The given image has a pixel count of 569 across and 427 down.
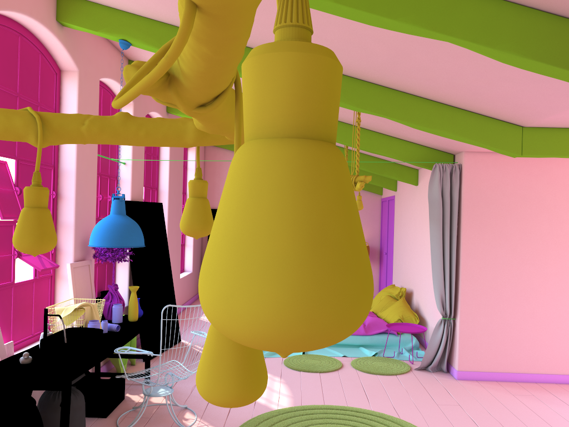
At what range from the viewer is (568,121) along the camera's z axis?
171 inches

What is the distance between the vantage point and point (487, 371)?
6.32m

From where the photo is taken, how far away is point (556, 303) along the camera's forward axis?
6301 mm

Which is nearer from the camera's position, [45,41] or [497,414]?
[45,41]

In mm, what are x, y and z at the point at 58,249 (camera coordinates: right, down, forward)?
(-2423, 323, 5273)

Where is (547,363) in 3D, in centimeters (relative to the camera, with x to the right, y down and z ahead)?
(336, 184, 630)

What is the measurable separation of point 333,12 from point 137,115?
5.07m

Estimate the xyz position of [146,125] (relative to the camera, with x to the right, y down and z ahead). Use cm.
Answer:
(-38, -26, 134)

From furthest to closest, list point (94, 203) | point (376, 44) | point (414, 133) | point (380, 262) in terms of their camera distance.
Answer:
point (380, 262)
point (414, 133)
point (94, 203)
point (376, 44)

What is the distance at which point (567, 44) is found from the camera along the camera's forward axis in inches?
103

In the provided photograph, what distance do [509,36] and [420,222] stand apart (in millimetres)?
5962

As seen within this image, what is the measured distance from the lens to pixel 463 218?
20.8ft

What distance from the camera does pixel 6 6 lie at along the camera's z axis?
394cm

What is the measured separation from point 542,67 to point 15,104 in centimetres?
426

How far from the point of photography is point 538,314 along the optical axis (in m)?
6.30

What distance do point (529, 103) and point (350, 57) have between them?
1503mm

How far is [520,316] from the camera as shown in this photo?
631cm

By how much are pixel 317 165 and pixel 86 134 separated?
3.86 ft

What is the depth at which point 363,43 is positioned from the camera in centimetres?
379

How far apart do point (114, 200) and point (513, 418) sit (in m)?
4.62

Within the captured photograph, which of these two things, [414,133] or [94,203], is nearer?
[94,203]

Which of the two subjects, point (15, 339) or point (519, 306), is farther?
point (519, 306)

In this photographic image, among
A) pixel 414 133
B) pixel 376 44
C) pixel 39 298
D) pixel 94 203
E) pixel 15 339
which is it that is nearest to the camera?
pixel 376 44
